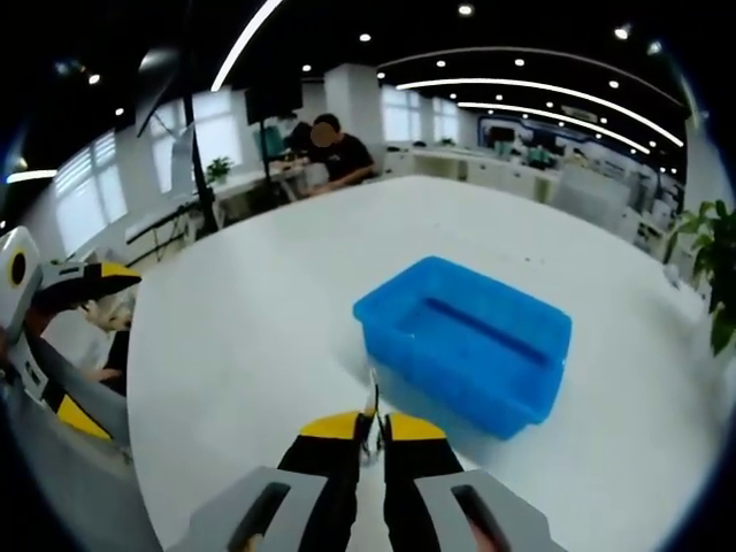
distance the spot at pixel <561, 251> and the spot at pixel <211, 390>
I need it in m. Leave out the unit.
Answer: 0.645
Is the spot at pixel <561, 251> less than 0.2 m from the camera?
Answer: no
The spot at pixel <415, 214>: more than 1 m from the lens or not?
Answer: no
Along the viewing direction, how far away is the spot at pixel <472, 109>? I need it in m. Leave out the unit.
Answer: 4.162
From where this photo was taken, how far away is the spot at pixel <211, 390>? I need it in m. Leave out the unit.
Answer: 0.197
